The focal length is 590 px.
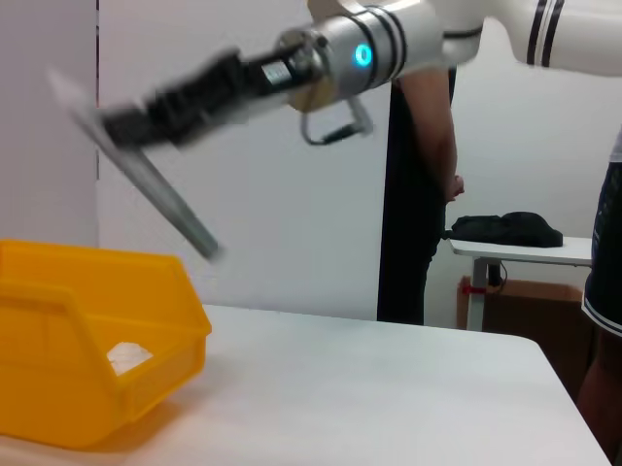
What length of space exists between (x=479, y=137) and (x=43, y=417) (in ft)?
7.768

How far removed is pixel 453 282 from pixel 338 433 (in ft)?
7.345

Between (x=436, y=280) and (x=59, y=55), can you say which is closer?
(x=59, y=55)

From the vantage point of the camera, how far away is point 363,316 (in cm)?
80.6

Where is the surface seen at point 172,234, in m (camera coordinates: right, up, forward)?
(-0.186, 0.002, 0.837)

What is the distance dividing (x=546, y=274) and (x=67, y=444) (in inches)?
95.83

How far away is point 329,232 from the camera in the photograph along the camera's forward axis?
2.630 ft

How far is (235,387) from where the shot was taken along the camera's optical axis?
540 mm

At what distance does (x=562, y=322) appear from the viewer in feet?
7.476

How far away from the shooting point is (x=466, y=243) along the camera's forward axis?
6.598ft

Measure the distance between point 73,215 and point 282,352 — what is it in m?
0.354

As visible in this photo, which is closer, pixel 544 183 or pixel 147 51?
pixel 147 51

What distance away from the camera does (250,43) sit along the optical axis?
788 mm

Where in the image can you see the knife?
(170, 198)

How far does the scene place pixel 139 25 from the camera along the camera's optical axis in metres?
0.807

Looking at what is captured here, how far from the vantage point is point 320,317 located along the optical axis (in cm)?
77.9

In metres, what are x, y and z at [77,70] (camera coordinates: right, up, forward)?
(-0.294, 0.214, 0.773)

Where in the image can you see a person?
[422,165]

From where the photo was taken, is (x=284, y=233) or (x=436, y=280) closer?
(x=284, y=233)
